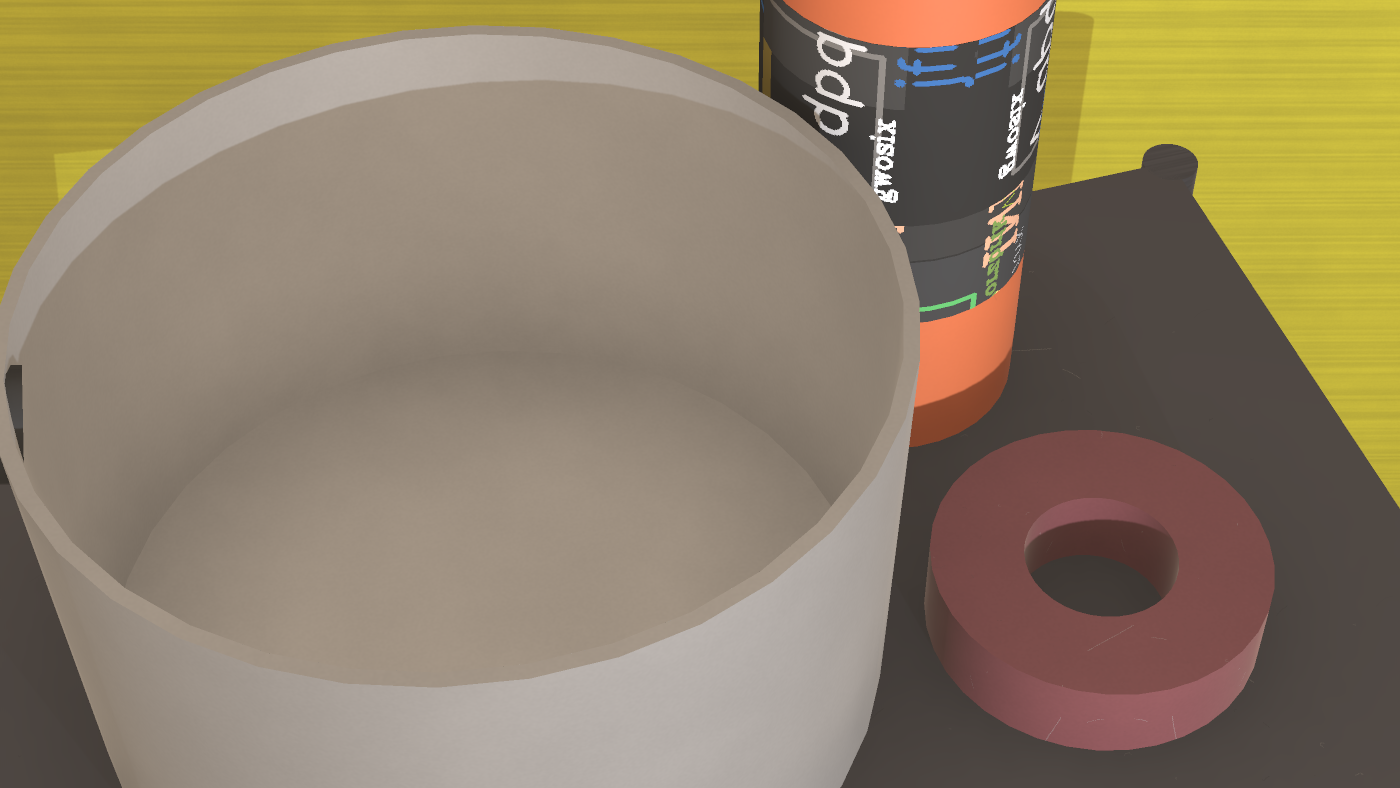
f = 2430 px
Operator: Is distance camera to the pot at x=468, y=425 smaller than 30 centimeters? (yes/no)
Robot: No
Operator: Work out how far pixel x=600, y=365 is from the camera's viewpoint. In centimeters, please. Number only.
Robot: 56.4
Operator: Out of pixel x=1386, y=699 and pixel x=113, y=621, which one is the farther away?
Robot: pixel x=1386, y=699
